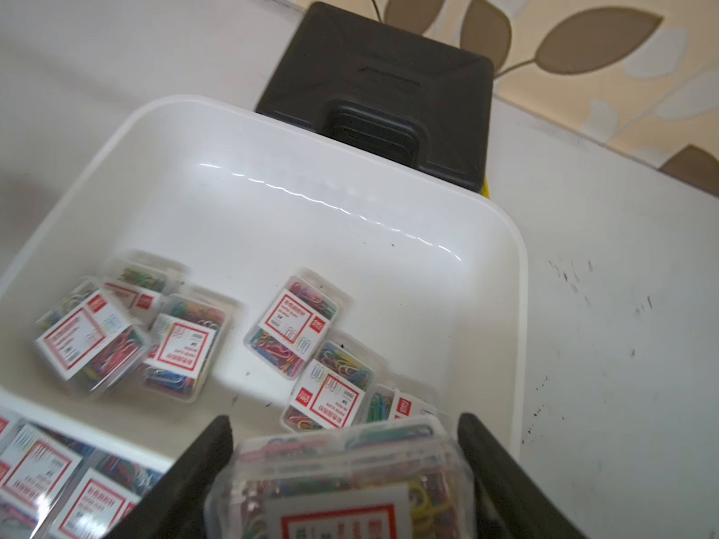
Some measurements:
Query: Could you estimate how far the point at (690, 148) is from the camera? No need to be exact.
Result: 43cm
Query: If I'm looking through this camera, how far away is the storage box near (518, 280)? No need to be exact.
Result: 25cm
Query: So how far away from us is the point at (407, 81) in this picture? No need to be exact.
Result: 32cm
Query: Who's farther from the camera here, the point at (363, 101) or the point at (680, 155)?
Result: the point at (680, 155)
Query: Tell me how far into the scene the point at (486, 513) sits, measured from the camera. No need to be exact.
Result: 8cm
